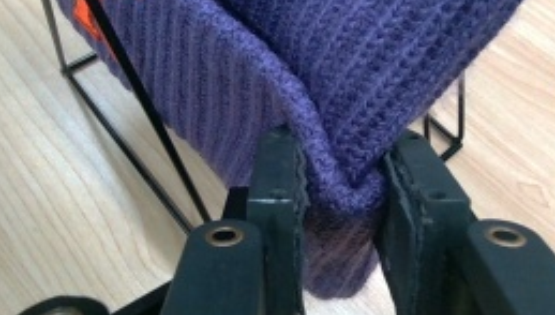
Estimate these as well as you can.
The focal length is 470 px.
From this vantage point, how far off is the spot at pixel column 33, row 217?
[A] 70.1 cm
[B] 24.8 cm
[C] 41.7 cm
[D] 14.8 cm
[B]
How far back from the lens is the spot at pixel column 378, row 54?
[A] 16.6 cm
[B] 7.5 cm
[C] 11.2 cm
[B]
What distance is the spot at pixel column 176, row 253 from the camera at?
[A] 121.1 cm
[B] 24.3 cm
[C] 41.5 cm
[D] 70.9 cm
[B]
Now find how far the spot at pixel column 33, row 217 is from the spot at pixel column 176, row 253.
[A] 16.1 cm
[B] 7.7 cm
[B]
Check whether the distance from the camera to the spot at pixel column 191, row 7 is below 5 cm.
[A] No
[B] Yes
[A]
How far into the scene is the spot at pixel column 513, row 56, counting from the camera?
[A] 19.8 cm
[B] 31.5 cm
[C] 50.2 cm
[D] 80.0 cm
[B]
